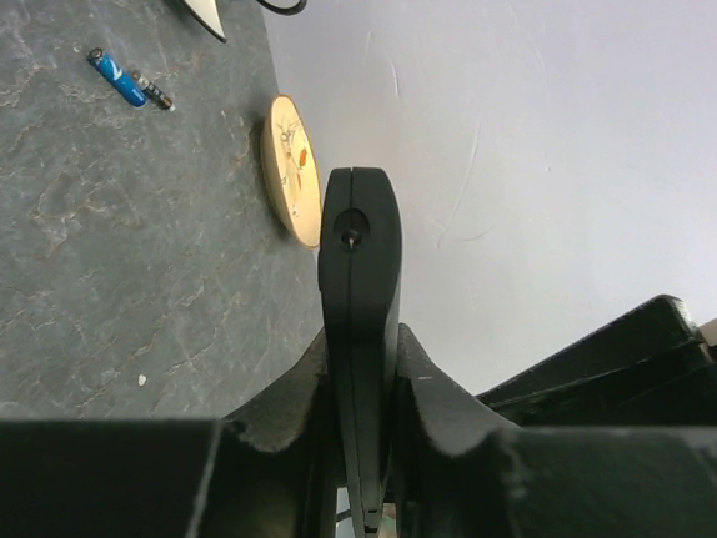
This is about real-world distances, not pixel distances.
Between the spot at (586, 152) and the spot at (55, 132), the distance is 67.9 cm.
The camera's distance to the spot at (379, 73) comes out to 71.4 cm.
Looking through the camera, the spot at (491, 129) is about 71.8 cm away.
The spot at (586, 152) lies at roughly 71.2 cm from the camera.
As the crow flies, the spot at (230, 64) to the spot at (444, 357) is 54.2 cm.
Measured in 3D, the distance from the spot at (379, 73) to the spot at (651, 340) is 62.2 cm.
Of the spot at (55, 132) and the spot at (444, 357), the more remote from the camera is the spot at (444, 357).
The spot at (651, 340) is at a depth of 18.4 cm.
